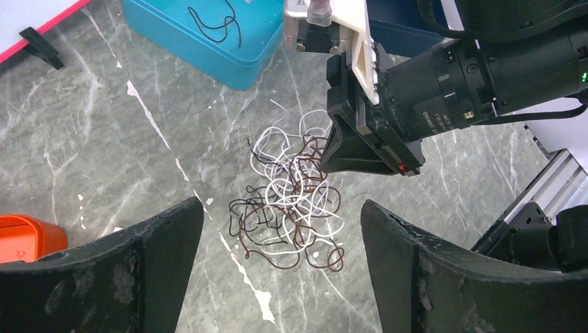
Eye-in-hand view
[INFO] TCP to the orange tray located at (39, 242) along tool axis: 21 millimeters.
[INFO] fingertip-to-orange tray located at (39, 242) lateral offset: Left: 198 millimeters.
